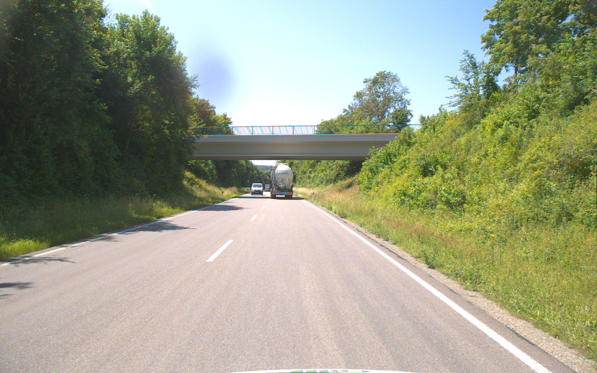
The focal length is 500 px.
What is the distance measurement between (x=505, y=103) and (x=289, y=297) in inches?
1246

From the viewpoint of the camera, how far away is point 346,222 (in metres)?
21.2

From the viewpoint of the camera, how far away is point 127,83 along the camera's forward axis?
104ft

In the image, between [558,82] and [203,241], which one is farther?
[558,82]

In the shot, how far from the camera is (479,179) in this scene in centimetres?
2319

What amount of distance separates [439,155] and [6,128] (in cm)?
2313

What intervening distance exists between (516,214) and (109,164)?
74.5 feet

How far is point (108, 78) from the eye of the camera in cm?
3112

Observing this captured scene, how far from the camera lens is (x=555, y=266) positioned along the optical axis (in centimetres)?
1045

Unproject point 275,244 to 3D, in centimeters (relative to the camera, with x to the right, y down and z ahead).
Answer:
(-71, 151, 1296)

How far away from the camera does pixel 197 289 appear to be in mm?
7392

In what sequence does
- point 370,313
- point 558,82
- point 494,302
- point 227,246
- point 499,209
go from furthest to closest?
point 558,82 → point 499,209 → point 227,246 → point 494,302 → point 370,313

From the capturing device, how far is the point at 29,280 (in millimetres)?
8267

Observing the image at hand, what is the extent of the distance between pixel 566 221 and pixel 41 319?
1235cm

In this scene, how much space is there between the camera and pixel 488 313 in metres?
6.20

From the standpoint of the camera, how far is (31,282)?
26.2 feet

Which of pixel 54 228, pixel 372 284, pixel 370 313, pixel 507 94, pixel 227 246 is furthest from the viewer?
pixel 507 94

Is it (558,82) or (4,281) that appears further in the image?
(558,82)

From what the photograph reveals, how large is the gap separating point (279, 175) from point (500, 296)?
48354mm

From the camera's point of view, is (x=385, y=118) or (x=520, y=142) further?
(x=385, y=118)

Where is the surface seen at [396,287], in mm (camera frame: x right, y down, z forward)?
(1421, 1499, 7621)

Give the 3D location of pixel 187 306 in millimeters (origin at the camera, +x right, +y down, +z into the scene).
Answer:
(-1452, 1469, 6266)

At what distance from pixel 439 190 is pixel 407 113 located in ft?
179
